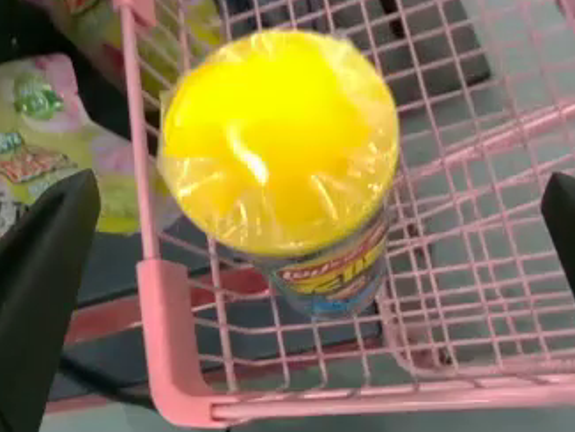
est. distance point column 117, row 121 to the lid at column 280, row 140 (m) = 0.450
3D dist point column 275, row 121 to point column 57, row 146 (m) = 0.290
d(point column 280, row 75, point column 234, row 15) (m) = 0.356
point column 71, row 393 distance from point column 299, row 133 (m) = 0.992
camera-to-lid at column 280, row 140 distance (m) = 0.168
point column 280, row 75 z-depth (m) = 0.175
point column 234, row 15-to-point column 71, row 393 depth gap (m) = 0.516
